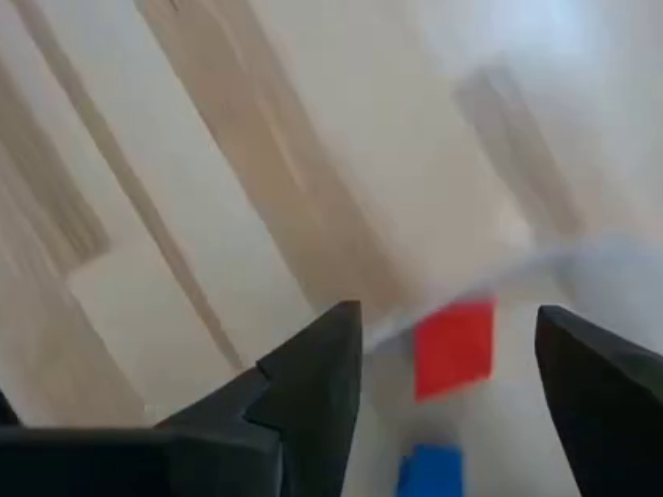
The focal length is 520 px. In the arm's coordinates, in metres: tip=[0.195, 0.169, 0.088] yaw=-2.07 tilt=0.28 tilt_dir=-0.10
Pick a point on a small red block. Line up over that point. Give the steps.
Small red block: at (454, 346)
Where the gripper would land: (460, 261)
Gap right in the picture ≈ -0.002 m
Gap up in the picture ≈ -0.034 m
Picture right, in the arm's axes = (cos(yaw), sin(yaw)) = (cos(-2.07), sin(-2.07)) = (-0.479, -0.878)
Picture up, in the arm's axes = (-sin(yaw), cos(yaw)) = (0.878, -0.479)
Move = gap right × picture right + gap up × picture up = -0.002 × (-0.479, -0.878) + (-0.034) × (0.878, -0.479) = (-0.029, 0.018) m
Goal = tip + move = (0.195, 0.169) + (-0.029, 0.018) = (0.166, 0.187) m
Length of the move = √((-0.029)² + 0.018²) = 0.034 m
Lined up before moving (within 0.02 m)? 0.034 ≥ 0.02, so no
